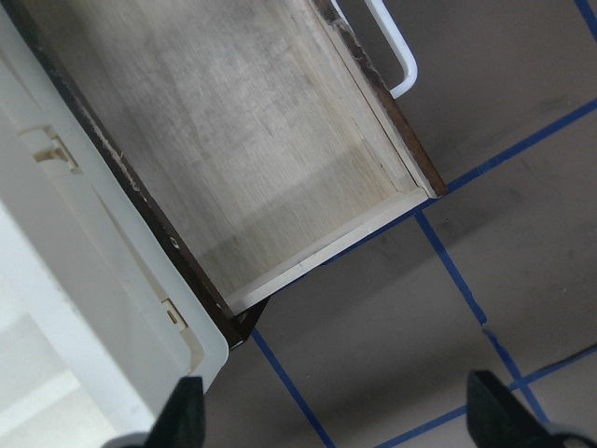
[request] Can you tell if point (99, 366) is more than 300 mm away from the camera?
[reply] No
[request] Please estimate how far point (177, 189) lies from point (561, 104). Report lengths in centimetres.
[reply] My estimate is 39.0 cm.
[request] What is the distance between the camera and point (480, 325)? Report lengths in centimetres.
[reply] Close to 49.1 cm.
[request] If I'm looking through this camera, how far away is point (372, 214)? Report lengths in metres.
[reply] About 0.341 m.
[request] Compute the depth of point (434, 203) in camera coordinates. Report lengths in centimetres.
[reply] I'd estimate 47.4 cm.
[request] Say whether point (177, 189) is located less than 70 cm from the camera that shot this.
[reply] Yes
